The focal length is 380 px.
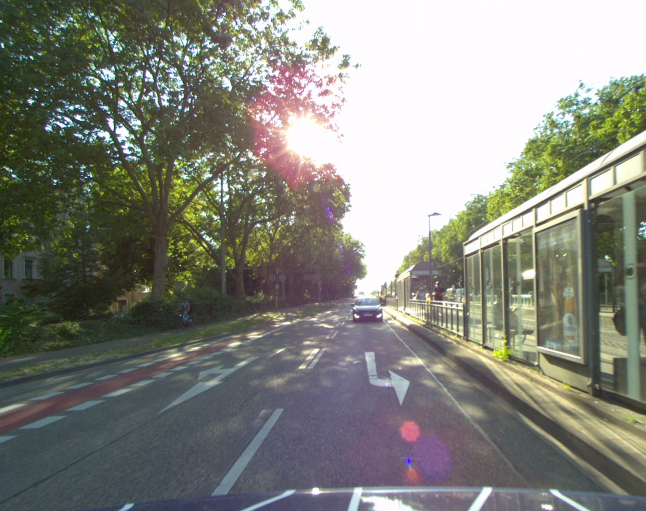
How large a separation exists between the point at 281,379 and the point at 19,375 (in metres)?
6.18

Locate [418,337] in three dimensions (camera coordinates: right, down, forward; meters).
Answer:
(3.40, 2.87, 12.86)

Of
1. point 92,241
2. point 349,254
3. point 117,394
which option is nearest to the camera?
point 117,394

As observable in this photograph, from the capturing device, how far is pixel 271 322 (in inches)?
969

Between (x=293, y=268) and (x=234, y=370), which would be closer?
(x=234, y=370)

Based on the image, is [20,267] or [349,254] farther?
[349,254]

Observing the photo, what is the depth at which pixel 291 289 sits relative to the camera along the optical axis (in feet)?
179

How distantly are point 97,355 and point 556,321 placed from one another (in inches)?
498

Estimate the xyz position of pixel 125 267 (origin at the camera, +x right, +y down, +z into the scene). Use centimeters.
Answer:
(-1879, 132, 3898)

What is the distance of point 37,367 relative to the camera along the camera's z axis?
10.4 meters

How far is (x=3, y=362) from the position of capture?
11272 mm

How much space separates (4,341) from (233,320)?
15.5 m

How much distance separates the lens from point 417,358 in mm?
9220

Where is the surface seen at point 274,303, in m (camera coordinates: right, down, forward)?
(-4.77, 5.10, 39.81)

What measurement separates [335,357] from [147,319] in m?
11.6

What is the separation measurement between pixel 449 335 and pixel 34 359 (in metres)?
12.3

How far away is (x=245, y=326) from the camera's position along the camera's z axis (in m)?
21.5

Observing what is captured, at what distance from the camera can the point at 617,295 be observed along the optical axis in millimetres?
4749

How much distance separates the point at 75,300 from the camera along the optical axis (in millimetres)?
29543

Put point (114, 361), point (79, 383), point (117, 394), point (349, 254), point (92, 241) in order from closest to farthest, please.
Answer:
point (117, 394) → point (79, 383) → point (114, 361) → point (92, 241) → point (349, 254)

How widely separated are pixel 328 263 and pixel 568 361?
57111mm

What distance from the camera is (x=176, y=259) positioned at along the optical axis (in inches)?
1630

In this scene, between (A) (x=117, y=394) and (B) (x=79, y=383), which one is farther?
(B) (x=79, y=383)
